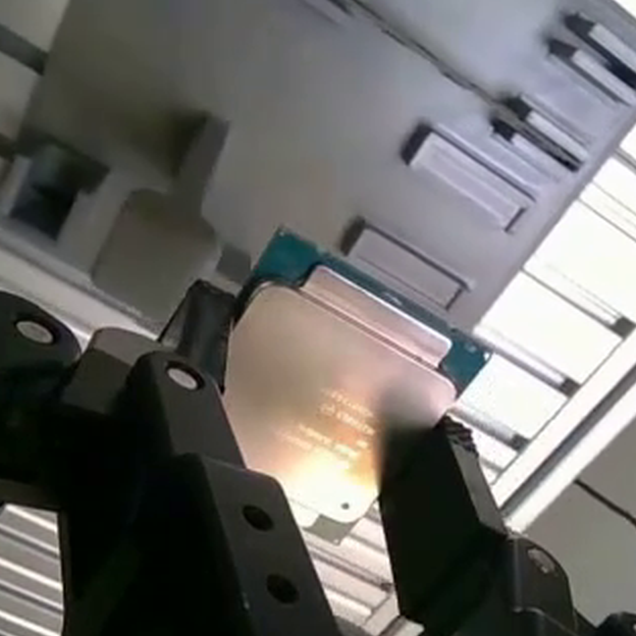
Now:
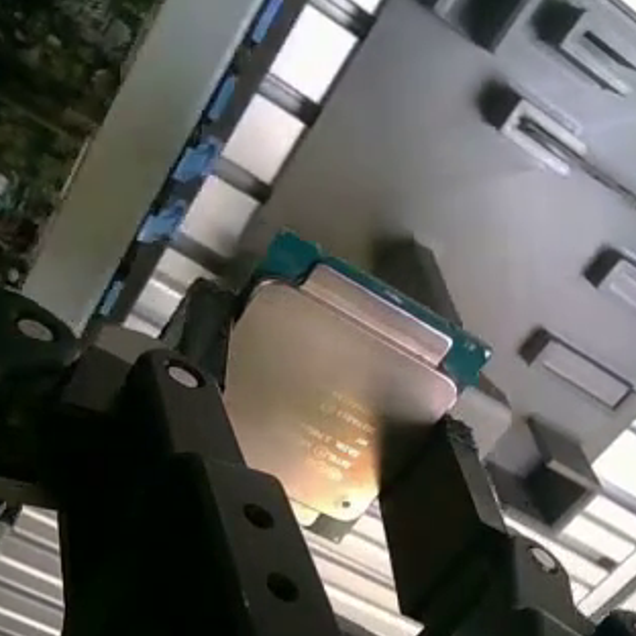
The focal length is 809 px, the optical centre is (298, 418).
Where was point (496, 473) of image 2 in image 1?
hidden
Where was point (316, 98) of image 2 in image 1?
out of view
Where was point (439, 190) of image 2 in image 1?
[228, 57]
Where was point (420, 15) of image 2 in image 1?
out of view
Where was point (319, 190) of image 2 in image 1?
[98, 57]
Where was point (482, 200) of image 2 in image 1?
[277, 68]
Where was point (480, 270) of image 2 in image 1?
[284, 149]
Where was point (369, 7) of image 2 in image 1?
out of view
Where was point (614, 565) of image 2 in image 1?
hidden
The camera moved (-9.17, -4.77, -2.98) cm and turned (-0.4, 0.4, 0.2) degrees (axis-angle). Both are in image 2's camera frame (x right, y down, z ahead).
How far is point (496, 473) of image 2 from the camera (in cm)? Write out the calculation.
Same point in image 1: hidden, so can't triangulate
Depth by eye ≈ 41.8 cm
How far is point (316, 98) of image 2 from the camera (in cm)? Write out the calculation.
Same point in image 1: out of view, so can't triangulate
Depth by eye ≈ 33.5 cm
